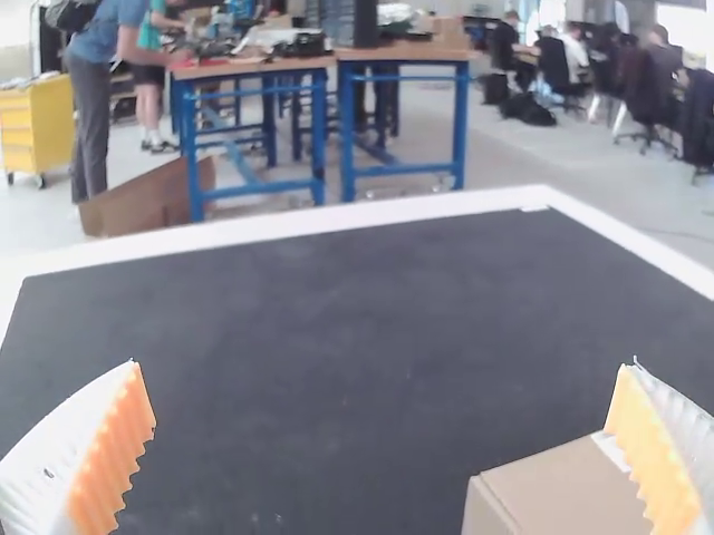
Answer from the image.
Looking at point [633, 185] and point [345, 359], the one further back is point [633, 185].
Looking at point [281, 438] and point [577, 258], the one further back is point [577, 258].
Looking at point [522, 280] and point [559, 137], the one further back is point [559, 137].
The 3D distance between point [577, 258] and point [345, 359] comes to 46 centimeters.
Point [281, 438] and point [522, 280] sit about 46 centimeters from each other.
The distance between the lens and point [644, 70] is 525 centimeters.
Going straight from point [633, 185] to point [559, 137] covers 164 centimeters.
